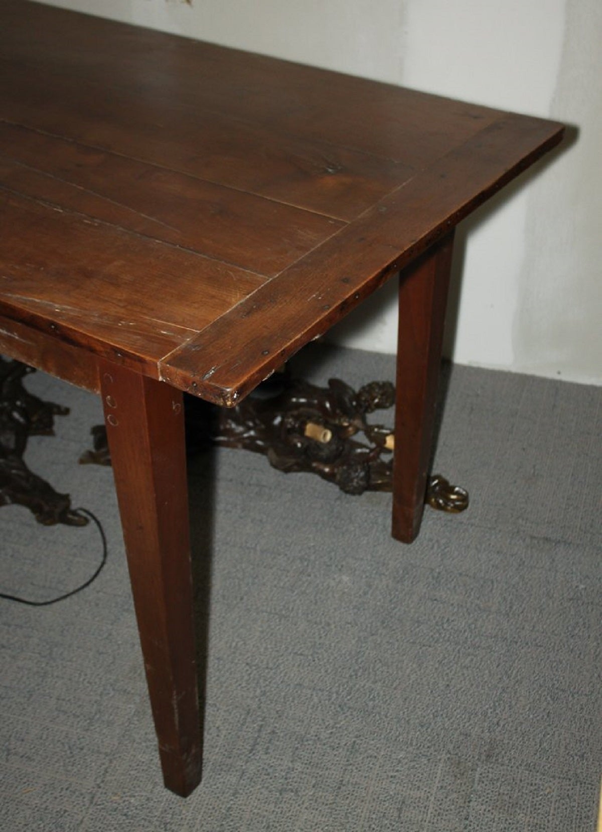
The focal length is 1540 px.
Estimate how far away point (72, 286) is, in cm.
220.1
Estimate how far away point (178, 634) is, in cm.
240.8
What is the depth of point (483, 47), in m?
3.13
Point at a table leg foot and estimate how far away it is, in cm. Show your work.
Position in the image: (156, 555)
Opposite edges: (136, 375), (186, 795)
Apparent size = √((186 - 136)² + (795 - 375)²) = 423 px
Actual size ≈ 62.8 cm
Distance = focal length · actual size / apparent size = 1540 · 62.8 / 423 = 228.6 cm
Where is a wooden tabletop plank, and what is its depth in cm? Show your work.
Position in the image: (353, 264)
Opposite edges: (180, 387), (546, 121)
Apparent size = √((546 - 180)² + (387 - 121)²) = 452 px
Actual size ≈ 66.2 cm
Distance = focal length · actual size / apparent size = 1540 · 66.2 / 452 = 225.5 cm
